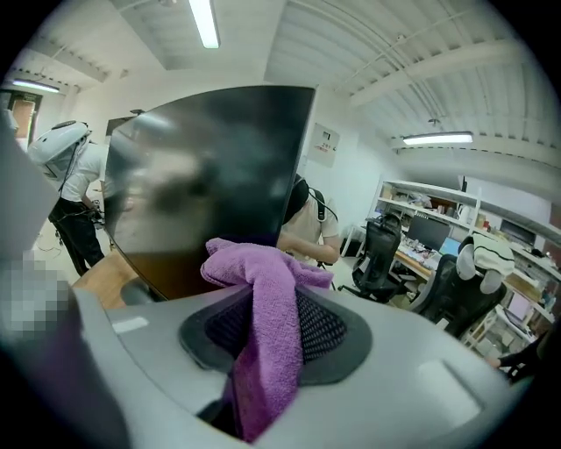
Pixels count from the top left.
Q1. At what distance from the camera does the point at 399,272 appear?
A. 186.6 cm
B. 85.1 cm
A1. A

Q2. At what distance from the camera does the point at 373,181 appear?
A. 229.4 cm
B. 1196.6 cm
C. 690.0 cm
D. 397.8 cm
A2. A

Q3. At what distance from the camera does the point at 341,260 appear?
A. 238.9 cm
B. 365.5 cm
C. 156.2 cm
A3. A

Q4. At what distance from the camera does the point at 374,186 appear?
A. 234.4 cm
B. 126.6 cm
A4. A

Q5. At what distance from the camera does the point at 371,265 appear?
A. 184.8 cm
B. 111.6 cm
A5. B

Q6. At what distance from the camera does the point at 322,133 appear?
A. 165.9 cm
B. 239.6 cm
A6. A

